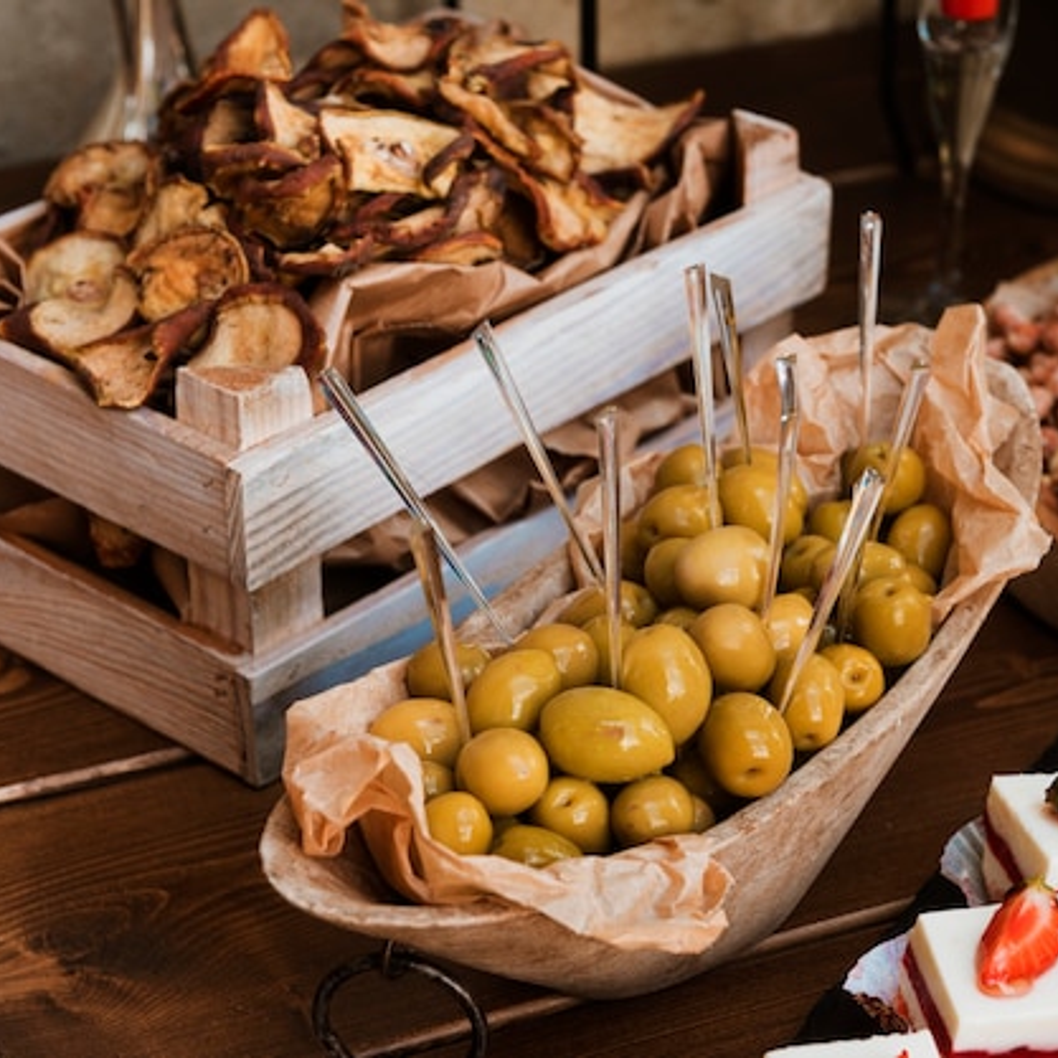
camera range to the parchment paper liner at (686, 863):
0.73 m
depth reading for the dried apple slice at (72, 318):
0.89 m
Distance (the metal skewer at (612, 534), the dried apple slice at (72, 318)):
0.21 m
